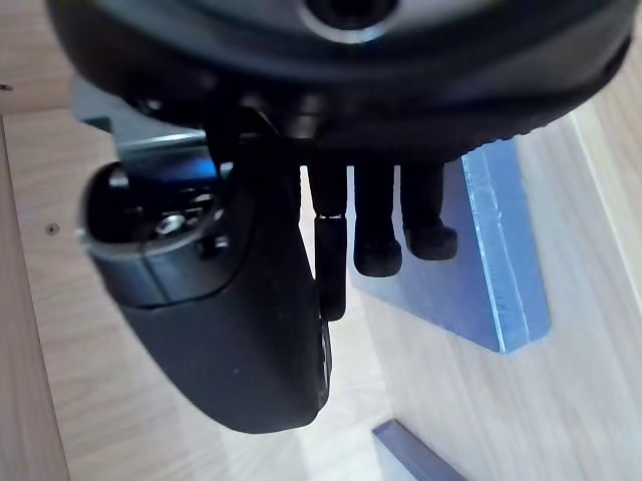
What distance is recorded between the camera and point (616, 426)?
0.534ft

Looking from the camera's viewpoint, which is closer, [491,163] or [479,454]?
[491,163]

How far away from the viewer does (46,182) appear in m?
0.332

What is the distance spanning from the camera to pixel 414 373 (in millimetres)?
359

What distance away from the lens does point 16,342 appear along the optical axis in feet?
0.860

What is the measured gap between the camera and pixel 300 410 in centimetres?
8.2

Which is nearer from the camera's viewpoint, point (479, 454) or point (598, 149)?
point (598, 149)

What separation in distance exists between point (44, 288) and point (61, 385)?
0.103 m

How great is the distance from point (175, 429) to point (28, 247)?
255 millimetres

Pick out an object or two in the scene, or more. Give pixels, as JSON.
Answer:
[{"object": "folder", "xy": [471, 272]}]

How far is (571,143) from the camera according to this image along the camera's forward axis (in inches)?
5.72

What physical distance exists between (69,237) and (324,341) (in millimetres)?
374

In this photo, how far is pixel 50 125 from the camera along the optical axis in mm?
339

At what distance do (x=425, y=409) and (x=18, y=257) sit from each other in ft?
1.519

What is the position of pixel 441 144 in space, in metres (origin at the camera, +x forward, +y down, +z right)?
(0.062, -0.021, 0.024)

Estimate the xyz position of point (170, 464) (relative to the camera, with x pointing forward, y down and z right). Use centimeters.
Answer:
(34.4, 25.3, -18.0)

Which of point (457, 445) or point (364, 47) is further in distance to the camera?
point (457, 445)

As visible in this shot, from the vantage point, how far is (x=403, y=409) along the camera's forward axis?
41.0 cm
